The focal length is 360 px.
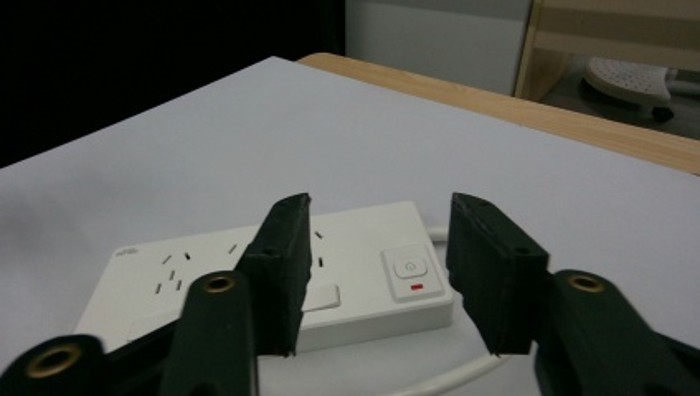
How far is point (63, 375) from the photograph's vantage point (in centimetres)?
5.3

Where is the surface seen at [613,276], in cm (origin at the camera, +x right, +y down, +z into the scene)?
(16.3, 4.9, 22.0)

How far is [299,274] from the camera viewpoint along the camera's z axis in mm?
86

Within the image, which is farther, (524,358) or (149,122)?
(149,122)

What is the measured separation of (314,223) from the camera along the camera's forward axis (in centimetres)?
24.6

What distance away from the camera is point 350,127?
387 mm

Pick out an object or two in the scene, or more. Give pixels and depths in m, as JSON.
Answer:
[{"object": "strip", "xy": [355, 264], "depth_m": 0.215}]

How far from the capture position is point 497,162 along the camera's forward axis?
12.53 inches

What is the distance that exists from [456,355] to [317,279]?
87 mm

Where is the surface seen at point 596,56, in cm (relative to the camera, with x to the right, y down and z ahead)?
(79.5, -45.3, 114.4)

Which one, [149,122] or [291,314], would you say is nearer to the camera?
[291,314]

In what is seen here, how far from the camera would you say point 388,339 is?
20.4cm

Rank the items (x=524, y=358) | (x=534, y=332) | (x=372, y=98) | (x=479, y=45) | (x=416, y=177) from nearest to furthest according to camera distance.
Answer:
(x=534, y=332), (x=524, y=358), (x=416, y=177), (x=372, y=98), (x=479, y=45)

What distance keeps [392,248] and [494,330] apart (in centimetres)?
14.4

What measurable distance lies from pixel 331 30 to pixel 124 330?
1290mm

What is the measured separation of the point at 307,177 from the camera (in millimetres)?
328

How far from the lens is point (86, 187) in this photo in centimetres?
34.9

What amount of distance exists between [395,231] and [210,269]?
0.390 feet
